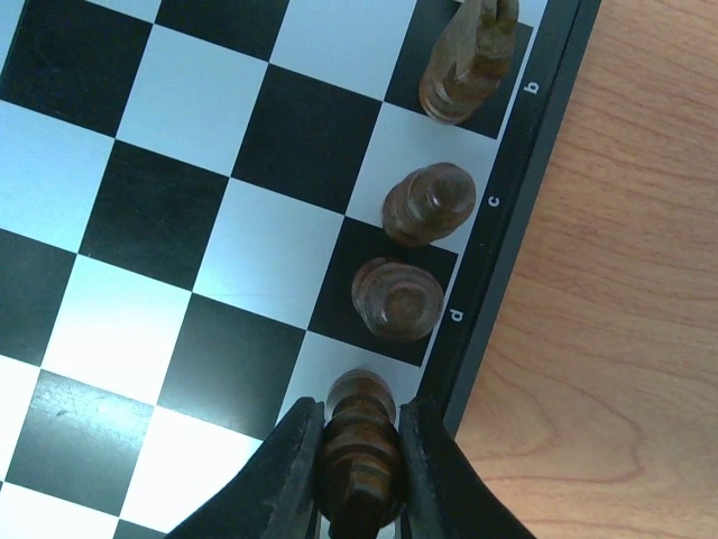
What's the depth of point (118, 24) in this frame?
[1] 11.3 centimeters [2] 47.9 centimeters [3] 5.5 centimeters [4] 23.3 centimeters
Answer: 1
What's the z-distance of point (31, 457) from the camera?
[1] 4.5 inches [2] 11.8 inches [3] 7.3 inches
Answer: 1
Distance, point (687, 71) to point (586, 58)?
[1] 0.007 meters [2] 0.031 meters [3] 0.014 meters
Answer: 2
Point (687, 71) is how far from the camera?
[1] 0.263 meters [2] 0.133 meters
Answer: 2
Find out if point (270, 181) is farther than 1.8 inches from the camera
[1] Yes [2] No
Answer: 1
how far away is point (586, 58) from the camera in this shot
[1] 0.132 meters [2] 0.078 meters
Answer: 1
